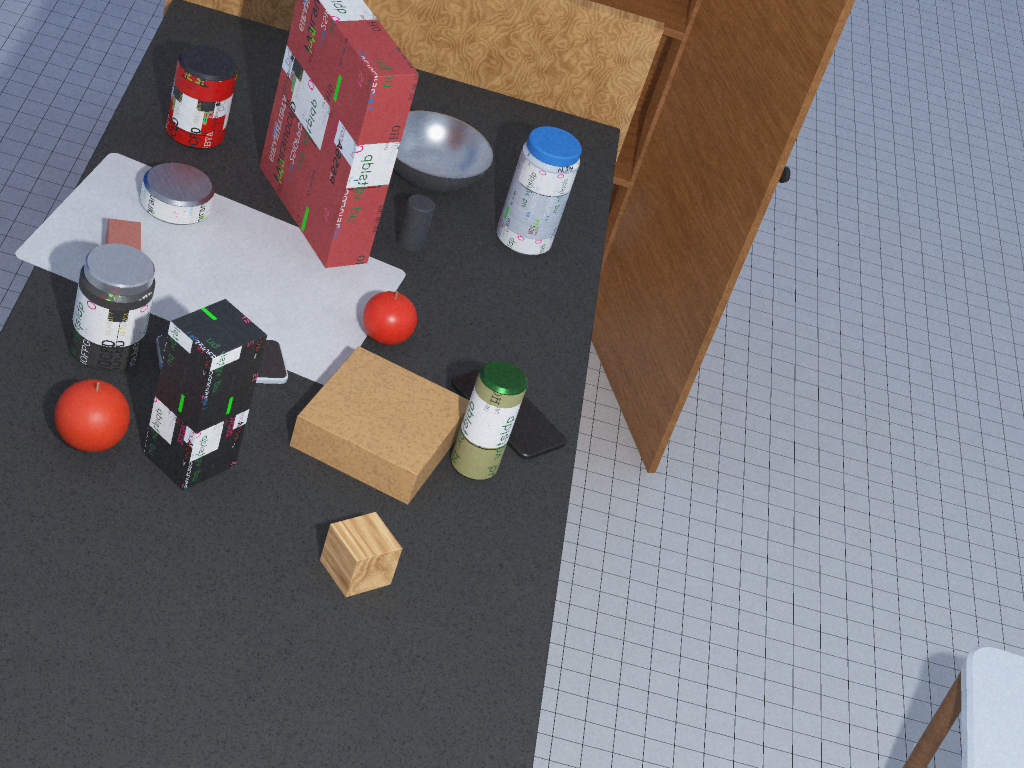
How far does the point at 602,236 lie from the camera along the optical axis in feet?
8.66

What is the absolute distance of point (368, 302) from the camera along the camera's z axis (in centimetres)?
233.5

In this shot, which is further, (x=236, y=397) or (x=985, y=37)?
(x=985, y=37)

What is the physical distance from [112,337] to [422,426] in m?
0.34

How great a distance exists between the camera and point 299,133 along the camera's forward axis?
8.016 ft

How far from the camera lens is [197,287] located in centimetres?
234.2

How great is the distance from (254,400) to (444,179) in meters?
0.48

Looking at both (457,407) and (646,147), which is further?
(646,147)

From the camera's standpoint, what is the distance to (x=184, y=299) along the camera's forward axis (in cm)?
232.0

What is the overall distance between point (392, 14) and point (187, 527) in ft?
3.25

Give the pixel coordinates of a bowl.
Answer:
(441, 152)

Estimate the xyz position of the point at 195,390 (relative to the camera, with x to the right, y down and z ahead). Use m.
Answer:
(-0.313, 0.006, 2.013)

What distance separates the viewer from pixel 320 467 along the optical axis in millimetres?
2170

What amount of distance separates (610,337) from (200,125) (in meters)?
1.33

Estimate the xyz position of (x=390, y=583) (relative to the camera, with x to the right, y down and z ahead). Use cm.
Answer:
(-12.3, 20.2, 206.5)

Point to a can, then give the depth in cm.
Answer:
[177, 193], 240.8 cm

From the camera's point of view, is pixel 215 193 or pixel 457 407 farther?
pixel 215 193

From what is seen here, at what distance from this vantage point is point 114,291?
212.2 cm

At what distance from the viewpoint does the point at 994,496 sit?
147.61 inches
